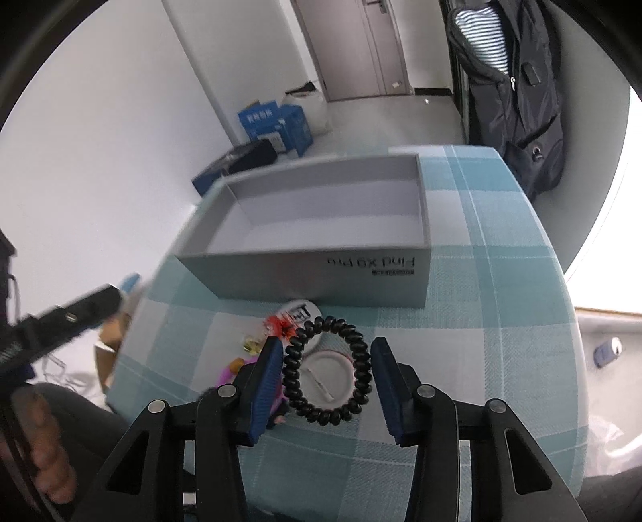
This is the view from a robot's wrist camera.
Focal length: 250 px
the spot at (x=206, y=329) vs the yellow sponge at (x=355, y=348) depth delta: yellow sponge not visible
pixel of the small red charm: (x=278, y=323)
